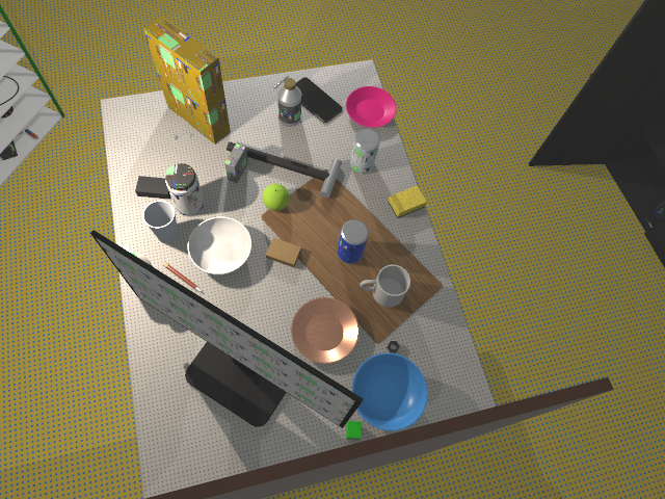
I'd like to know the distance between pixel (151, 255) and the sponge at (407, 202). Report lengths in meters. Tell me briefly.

Measured point to point, pixel (151, 255) and the sponge at (407, 202) are 0.67 m apart.

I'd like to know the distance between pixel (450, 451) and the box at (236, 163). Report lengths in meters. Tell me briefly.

Measured point to point, pixel (450, 451) and the box at (236, 163) are 1.39 m apart.

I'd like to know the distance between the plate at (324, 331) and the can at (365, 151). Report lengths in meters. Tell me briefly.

Measured point to point, the plate at (324, 331) and the can at (365, 151) are 0.47 m apart.

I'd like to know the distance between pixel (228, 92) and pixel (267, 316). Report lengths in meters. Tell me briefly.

Measured point to point, pixel (228, 92) and pixel (267, 316) are 0.69 m apart.

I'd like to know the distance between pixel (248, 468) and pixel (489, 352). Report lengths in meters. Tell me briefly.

Measured point to point, pixel (248, 468) and pixel (489, 352) are 1.36 m apart.

